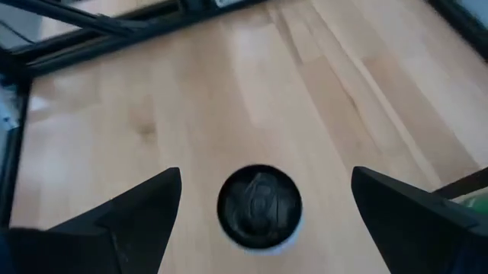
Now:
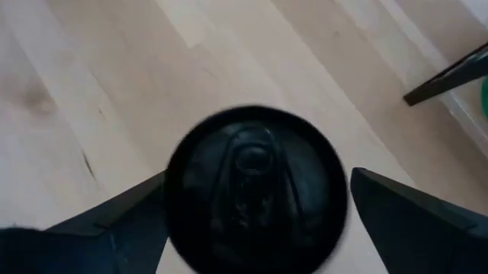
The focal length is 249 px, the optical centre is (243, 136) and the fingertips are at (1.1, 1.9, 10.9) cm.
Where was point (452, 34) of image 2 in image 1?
[451, 166]
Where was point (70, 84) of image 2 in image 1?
[171, 129]
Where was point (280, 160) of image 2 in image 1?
[273, 195]
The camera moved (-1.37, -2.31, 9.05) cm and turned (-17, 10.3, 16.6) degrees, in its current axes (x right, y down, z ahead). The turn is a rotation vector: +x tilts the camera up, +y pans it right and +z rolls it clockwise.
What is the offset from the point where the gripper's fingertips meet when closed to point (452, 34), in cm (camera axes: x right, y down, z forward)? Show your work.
Same point in image 1: (451, 166)
Lens distortion: small
Without the rotation = (451, 166) rotated by (17, -10.3, -16.6) degrees = (381, 43)
Parallax in x = 381 - 452 = -71 px
Pixels from centre = 381 - 243 = 138 px
Depth = (focal length * move right - pixels from centre * move ahead) / parallax = (249 * (-1.37) - 138 * 9.05) / (-71) = (-341.13 - 1248.9) / (-71) = -1590.03 / (-71) = 22.4 cm
Right of the camera ≈ 19.0 cm
Down from the camera ≈ -9.3 cm
Offset = (right, down, depth) - fingertips = (19.0, -9.3, 22.4) - (1.1, 1.9, 10.9) = (17.9, -11.2, 11.5) cm
Is that point where the fingertips would close? no
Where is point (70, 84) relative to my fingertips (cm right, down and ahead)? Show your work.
Same point in image 1: (171, 129)
Lens distortion: small, but the shift is too small to rely on once the turn is undone
Depth ≈ 24.7 cm
Right of the camera ≈ -17.4 cm
Down from the camera ≈ -5.3 cm
Offset = (right, down, depth) - fingertips = (-17.4, -5.3, 24.7) - (1.1, 1.9, 10.9) = (-18.5, -7.2, 13.8) cm
Is that point where the fingertips would close? no
